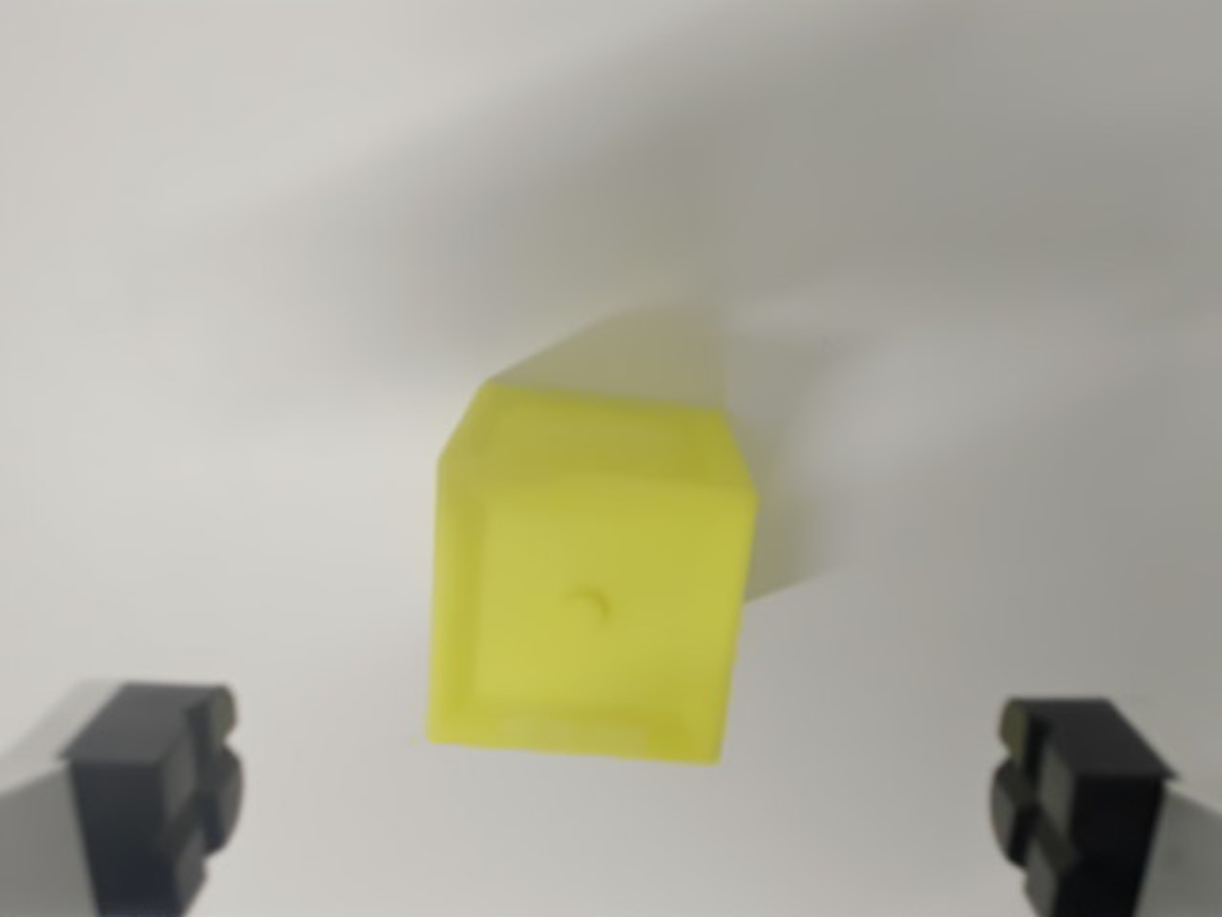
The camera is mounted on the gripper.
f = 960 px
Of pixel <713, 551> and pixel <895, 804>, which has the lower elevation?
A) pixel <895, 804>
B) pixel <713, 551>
A
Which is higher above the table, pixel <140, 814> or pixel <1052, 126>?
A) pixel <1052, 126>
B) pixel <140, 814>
B
